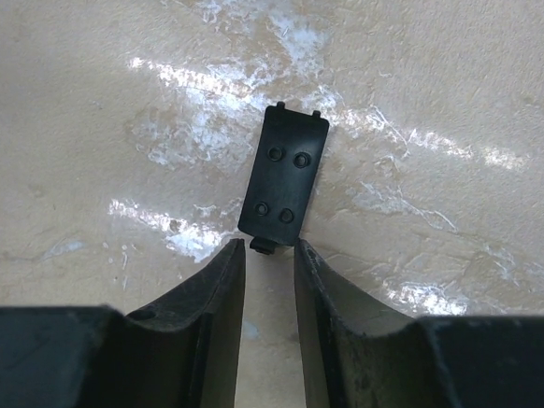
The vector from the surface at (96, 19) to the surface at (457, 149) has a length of 7 inches.
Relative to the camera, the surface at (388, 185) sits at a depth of 6 inches.
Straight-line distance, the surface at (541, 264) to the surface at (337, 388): 5 inches.
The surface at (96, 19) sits 7 inches from the camera.
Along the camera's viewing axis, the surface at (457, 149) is 6 inches out.
